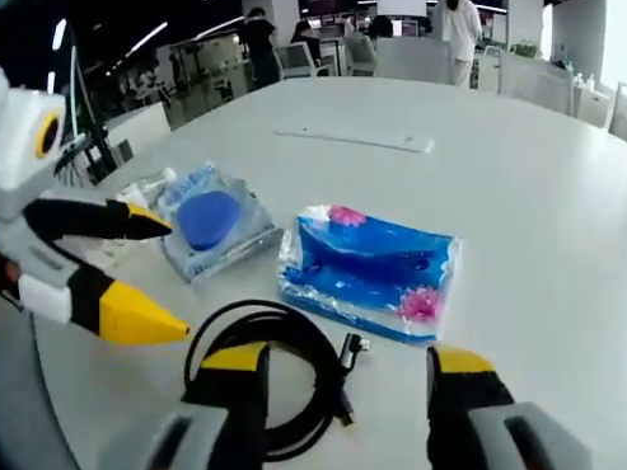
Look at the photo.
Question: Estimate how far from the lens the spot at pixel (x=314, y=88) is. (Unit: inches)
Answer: ~31.6 inches

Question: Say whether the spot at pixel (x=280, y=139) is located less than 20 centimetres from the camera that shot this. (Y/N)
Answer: N

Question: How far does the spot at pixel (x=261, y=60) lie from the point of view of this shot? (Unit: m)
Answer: ~2.850 metres

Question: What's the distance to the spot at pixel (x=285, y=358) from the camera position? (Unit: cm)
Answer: ~17.4 centimetres

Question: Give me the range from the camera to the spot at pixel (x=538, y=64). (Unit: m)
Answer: ~0.743 metres

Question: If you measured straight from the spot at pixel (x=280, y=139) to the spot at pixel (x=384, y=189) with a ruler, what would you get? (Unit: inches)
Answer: ~10.1 inches

